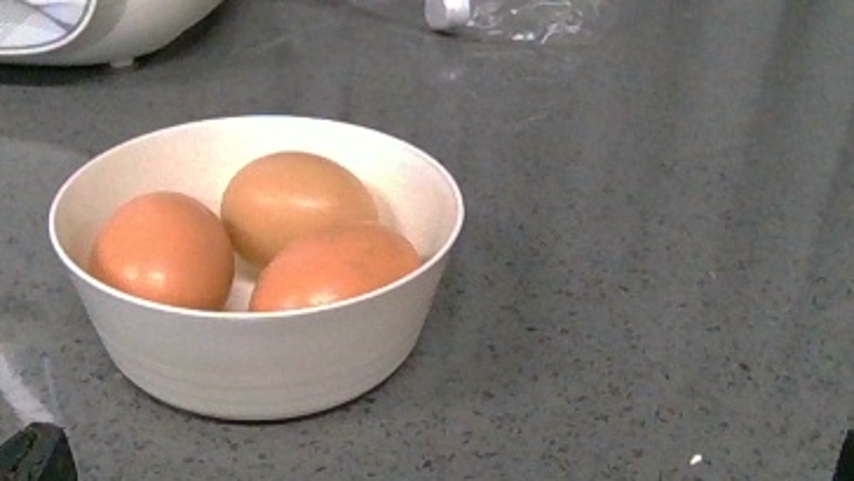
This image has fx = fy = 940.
Moving straight along its axis, the tool tip reaches the level of the egg at (163, 249) after 14.8cm.
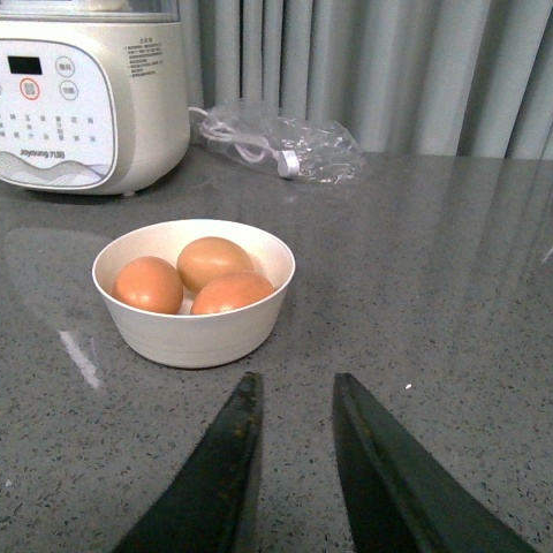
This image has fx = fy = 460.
Moving straight along its axis, the tool tip reaches the level of the egg at (149, 285) after 14.9cm.
